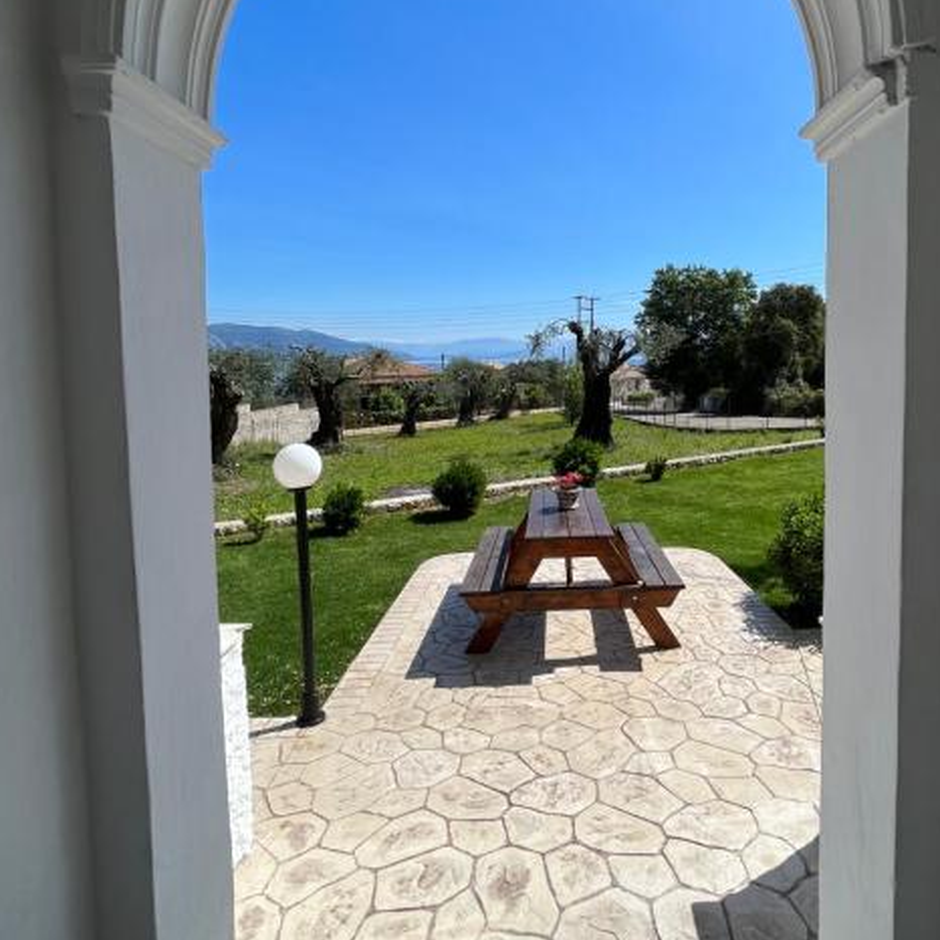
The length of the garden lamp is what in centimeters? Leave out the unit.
146
